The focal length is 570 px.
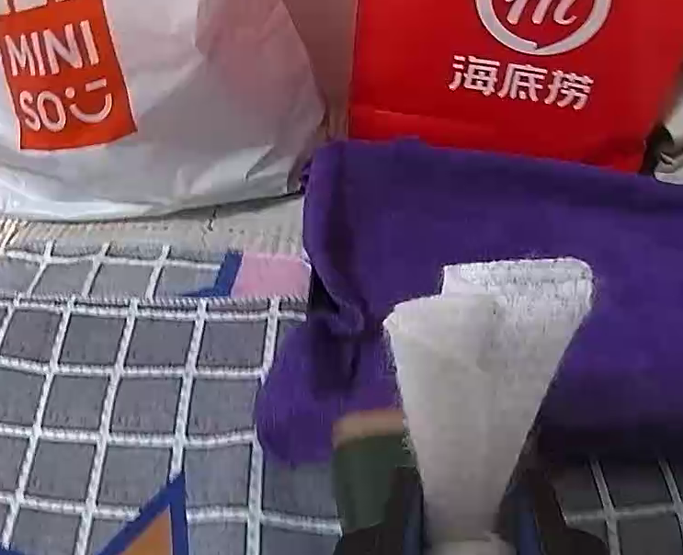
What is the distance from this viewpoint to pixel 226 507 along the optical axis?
0.24 m

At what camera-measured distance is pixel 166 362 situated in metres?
0.30

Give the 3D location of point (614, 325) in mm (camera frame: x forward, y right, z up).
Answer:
(320, 168, -28)

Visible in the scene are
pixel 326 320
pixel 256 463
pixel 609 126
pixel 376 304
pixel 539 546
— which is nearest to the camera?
pixel 539 546

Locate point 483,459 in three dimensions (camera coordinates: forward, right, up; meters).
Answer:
(0.105, 0.027, -0.036)

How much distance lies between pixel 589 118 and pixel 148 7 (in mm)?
298

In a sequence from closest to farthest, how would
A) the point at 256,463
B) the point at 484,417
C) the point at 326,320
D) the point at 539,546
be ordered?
1. the point at 539,546
2. the point at 484,417
3. the point at 256,463
4. the point at 326,320

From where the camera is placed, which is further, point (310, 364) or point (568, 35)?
point (568, 35)

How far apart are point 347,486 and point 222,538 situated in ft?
0.25

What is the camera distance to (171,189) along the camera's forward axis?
0.34 meters

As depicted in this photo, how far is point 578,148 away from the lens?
1.264ft

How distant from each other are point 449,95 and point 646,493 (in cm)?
28.3

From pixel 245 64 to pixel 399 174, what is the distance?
13.1cm

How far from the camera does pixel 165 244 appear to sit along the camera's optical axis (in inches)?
14.02

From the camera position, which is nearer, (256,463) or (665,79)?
(256,463)

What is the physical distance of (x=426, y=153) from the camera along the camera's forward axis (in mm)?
378

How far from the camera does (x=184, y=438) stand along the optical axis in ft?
0.87

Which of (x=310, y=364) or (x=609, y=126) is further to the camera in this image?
(x=609, y=126)

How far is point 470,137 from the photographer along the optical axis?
1.286 ft

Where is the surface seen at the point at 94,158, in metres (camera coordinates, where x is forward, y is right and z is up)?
(0.310, -0.150, 0.072)

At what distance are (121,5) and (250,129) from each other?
121 millimetres

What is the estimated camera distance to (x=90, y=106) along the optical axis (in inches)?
11.08

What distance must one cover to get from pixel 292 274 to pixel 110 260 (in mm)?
121
